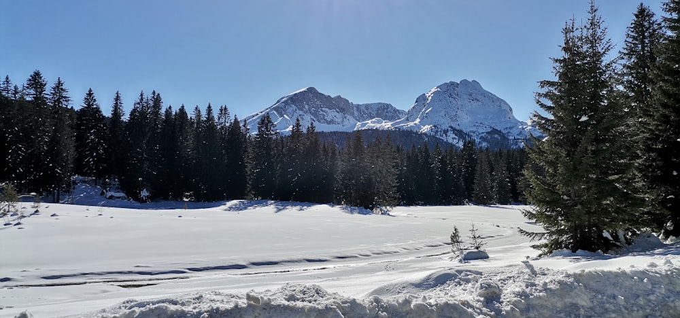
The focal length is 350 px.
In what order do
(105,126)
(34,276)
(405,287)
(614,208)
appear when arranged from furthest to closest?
(105,126) > (614,208) > (34,276) > (405,287)

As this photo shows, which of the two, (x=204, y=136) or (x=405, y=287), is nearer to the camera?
(x=405, y=287)

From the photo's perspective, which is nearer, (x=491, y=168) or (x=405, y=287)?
(x=405, y=287)

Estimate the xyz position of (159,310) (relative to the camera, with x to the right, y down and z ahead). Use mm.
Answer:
(-2166, 1823, 4195)

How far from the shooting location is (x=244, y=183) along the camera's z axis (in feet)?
168

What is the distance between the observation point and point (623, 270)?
239 inches

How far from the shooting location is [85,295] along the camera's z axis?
6902mm

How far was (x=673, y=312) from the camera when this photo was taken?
5.35 m

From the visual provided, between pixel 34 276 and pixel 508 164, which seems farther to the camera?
pixel 508 164

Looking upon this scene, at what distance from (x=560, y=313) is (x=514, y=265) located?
2283mm

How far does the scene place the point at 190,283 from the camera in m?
8.66

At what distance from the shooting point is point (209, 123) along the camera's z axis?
52938 millimetres

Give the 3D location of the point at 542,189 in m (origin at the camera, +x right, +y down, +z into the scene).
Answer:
(6.53, 1.00, 11.29)

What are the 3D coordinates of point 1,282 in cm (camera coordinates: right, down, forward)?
(-752, 274, 777)

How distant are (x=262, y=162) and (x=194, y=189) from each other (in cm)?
1058

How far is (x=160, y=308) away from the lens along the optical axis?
13.8ft

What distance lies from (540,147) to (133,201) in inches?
1841

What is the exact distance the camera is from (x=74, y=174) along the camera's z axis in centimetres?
4850

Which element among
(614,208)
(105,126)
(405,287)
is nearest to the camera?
(405,287)

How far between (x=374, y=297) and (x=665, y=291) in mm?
4848

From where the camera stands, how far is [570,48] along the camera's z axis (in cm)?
1191

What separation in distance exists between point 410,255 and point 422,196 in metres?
56.0

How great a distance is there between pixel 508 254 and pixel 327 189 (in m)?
41.4
